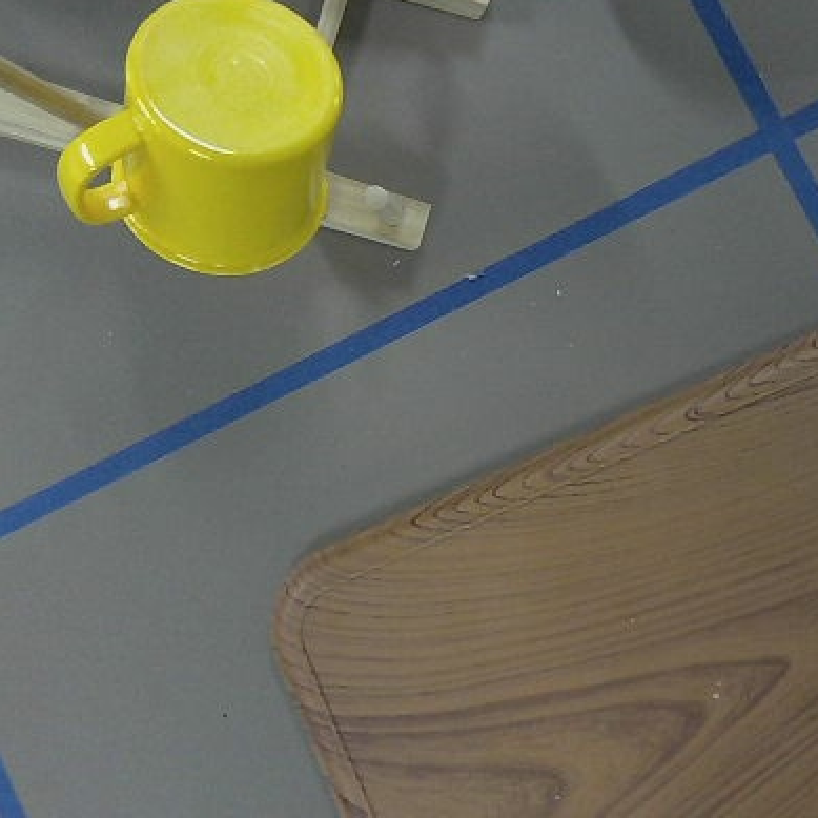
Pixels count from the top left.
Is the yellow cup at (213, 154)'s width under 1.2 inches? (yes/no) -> No
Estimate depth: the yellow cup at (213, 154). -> It's roughly 0.290 metres from the lens.
